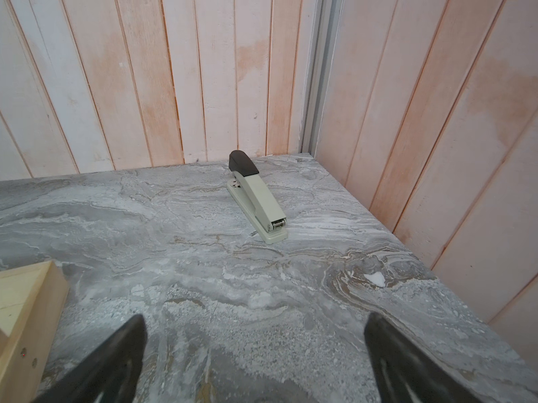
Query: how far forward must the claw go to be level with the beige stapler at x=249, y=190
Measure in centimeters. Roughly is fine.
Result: 22
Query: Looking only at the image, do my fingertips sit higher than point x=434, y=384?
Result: yes
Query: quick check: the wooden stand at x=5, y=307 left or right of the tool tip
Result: left
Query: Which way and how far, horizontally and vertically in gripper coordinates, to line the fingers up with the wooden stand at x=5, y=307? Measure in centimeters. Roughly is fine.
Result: 22 to the left, 8 down
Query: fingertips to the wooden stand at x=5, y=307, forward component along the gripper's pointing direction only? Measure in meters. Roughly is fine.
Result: 0.07
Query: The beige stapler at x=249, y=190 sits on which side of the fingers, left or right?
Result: left
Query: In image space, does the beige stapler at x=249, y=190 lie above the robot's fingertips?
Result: yes
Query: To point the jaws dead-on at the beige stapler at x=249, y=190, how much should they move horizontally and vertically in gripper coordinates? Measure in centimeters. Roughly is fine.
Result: 1 to the left, 4 down
